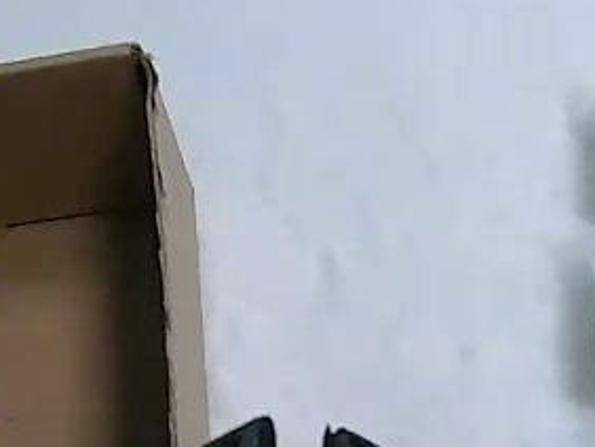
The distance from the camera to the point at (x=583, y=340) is 24.1 centimeters.
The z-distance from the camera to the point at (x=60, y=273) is 27.4 centimeters.
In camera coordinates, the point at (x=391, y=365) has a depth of 24.1 centimeters.
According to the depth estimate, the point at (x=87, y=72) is 22.9 centimeters from the camera.
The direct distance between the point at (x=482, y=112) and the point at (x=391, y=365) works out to 9.2 centimeters.
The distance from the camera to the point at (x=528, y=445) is 22.2 centimeters.
